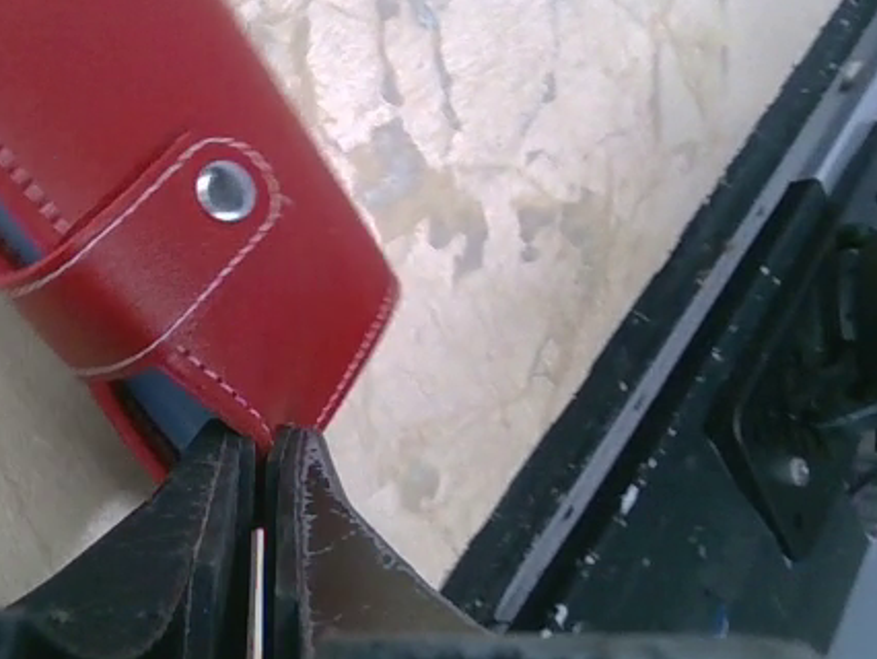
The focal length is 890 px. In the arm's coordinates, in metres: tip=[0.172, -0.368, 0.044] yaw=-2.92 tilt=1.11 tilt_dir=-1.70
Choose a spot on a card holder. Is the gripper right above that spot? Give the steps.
Card holder: at (29, 56)
Where the gripper would land: (174, 443)
Error right in the picture ≈ -0.044 m
Error up in the picture ≈ 0.055 m
Picture right, in the arm's axes = (cos(yaw), sin(yaw)) = (cos(-2.92), sin(-2.92)) = (-0.976, -0.220)
Picture up, in the arm's axes = (-sin(yaw), cos(yaw)) = (0.220, -0.976)
Move = error right × picture right + error up × picture up = -0.044 × (-0.976, -0.220) + 0.055 × (0.220, -0.976) = (0.055, -0.044) m
Target = tip + move = (0.172, -0.368) + (0.055, -0.044) = (0.227, -0.412) m
Length of the move = √(0.055² + (-0.044)²) = 0.070 m
Lined up (within 0.02 m)? 0.070 ≥ 0.02, so no
